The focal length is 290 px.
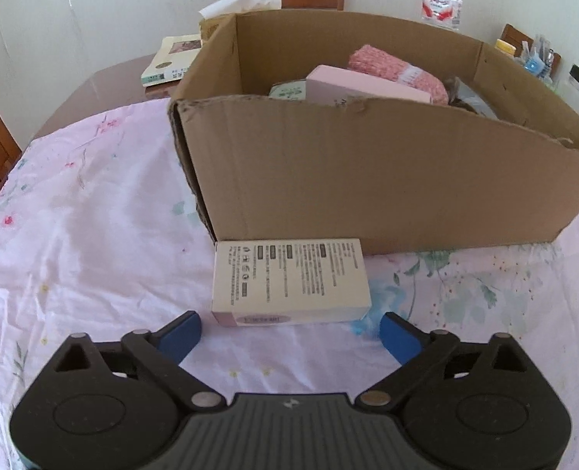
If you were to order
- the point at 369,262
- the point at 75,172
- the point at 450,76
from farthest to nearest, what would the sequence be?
the point at 450,76
the point at 75,172
the point at 369,262

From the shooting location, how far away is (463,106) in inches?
7.75

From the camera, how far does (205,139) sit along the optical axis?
0.099 meters

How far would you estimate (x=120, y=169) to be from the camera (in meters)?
0.227

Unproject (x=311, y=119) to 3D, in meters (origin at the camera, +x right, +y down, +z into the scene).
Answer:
(0.007, -0.039, 0.092)

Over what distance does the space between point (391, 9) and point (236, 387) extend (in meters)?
1.400

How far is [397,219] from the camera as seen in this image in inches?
5.63

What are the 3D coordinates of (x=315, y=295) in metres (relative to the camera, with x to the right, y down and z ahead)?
(0.012, 0.029, 0.134)

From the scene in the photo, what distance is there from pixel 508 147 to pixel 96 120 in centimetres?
40.5

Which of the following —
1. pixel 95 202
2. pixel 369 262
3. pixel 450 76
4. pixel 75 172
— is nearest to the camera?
pixel 369 262

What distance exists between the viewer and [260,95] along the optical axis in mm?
291

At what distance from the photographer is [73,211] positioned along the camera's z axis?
196mm

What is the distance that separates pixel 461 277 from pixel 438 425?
148 millimetres

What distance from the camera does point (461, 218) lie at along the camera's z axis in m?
0.144

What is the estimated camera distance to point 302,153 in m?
0.105

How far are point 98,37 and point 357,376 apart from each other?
1506 millimetres

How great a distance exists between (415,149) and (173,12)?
129.0 cm

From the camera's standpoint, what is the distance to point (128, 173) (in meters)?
0.224

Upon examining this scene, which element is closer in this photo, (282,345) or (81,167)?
(282,345)

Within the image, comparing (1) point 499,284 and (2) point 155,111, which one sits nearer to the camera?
(1) point 499,284

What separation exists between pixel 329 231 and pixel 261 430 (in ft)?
0.375

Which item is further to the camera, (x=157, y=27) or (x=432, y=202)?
(x=157, y=27)

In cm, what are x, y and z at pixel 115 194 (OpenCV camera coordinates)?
(-14.5, -3.5, 20.8)
